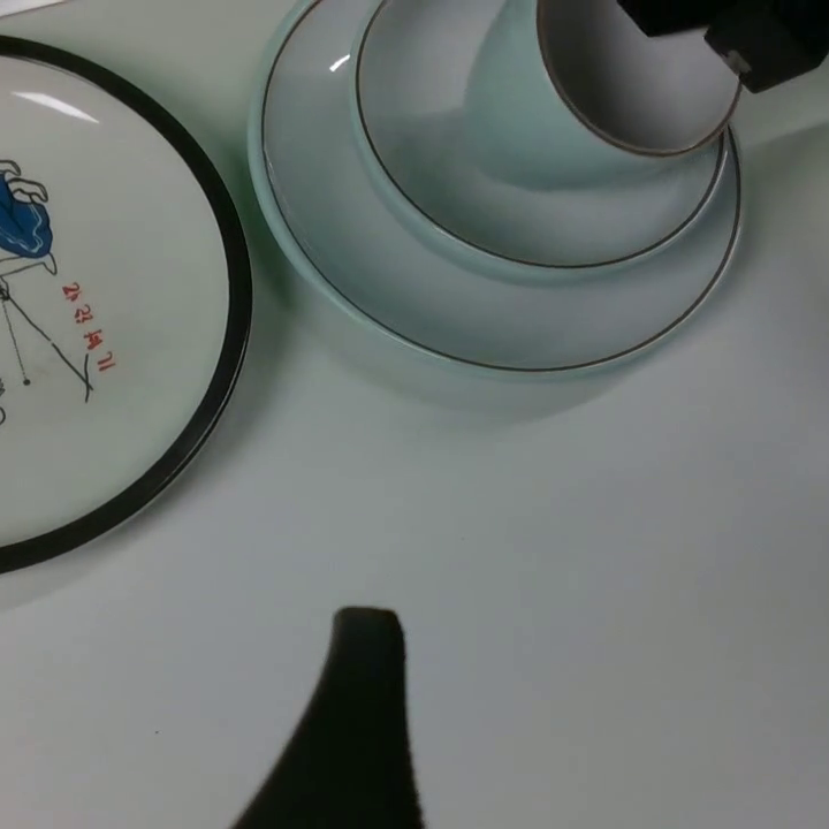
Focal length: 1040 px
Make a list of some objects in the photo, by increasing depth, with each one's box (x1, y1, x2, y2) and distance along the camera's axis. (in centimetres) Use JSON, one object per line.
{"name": "light blue cup", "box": [464, 0, 740, 188], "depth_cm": 30.0}
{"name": "light blue plate", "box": [249, 0, 743, 374], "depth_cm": 36.5}
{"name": "white bowl", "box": [352, 0, 725, 280], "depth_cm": 37.2}

